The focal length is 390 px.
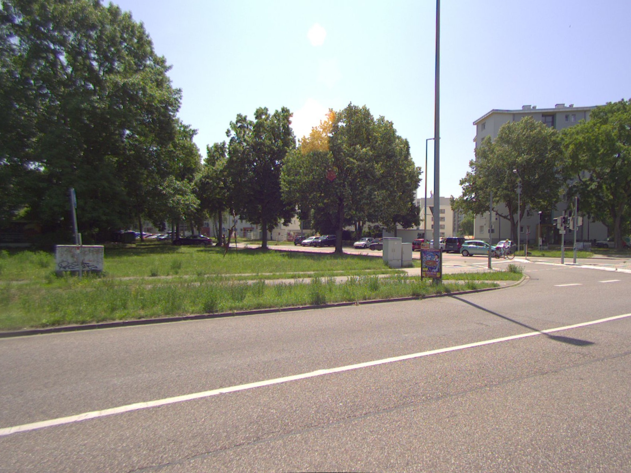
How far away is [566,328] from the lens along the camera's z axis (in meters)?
6.48

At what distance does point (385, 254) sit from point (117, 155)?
29.1 metres

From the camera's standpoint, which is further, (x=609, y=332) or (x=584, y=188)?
(x=584, y=188)

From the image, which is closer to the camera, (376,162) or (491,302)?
(491,302)

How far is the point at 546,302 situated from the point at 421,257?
13.0 feet

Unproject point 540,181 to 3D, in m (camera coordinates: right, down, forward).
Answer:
(28.74, -6.82, 48.56)

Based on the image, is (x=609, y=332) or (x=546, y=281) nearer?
(x=609, y=332)

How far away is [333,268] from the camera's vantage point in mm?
17546

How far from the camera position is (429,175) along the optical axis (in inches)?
479

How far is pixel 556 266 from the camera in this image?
820 inches

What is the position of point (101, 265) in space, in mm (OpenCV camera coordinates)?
(-9282, 1229, 17304)

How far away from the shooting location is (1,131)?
96.6ft

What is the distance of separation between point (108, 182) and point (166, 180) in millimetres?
6339

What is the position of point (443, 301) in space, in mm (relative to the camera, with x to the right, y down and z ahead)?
(3157, 1541, 9394)

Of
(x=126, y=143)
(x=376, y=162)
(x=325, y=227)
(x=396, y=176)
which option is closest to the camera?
(x=376, y=162)

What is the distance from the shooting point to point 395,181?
3076 centimetres

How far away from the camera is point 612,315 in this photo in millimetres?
7303

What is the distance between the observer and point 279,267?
60.6ft

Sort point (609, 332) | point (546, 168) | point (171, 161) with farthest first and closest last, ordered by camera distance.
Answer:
point (546, 168) → point (171, 161) → point (609, 332)

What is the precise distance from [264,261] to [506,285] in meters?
11.9

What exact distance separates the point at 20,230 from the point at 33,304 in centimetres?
3990

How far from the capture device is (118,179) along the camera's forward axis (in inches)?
1370

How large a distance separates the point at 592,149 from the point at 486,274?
4014cm
